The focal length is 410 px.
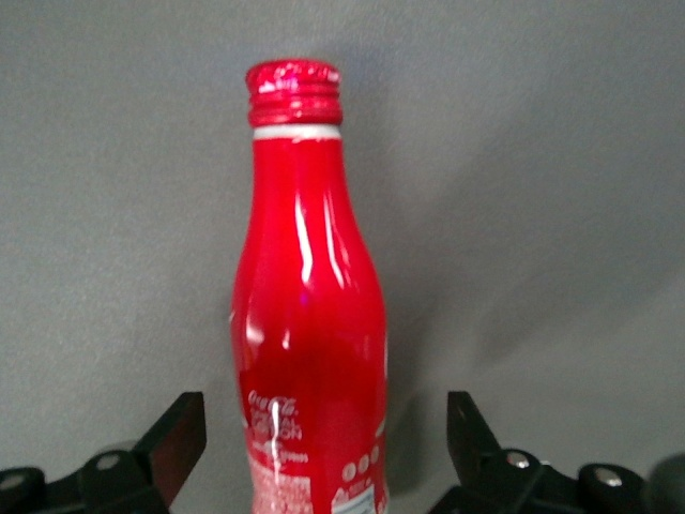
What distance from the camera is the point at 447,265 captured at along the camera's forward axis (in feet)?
0.526

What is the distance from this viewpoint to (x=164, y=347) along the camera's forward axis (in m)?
0.162

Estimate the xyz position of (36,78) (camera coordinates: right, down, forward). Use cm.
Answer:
(-10.6, -6.1, 14.0)

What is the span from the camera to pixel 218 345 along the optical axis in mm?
163

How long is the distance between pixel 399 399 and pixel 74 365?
0.429 feet

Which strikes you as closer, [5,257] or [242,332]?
[242,332]

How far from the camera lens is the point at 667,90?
15.1 centimetres

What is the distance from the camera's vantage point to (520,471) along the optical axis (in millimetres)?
91

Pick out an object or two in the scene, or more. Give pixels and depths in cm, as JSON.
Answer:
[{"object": "bottle", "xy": [310, 311], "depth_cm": 10.7}]

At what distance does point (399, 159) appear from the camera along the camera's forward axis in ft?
0.497

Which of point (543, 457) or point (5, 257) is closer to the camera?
point (5, 257)

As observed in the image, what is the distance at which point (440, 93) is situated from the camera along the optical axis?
0.147 metres

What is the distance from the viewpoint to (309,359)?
0.108m

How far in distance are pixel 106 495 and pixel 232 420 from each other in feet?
0.296

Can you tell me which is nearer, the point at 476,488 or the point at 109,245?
the point at 476,488

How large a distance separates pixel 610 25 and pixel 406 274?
0.115 m

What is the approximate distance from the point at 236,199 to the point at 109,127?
50 mm

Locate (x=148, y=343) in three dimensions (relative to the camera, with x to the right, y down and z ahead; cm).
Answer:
(-7.8, 3.4, 16.1)
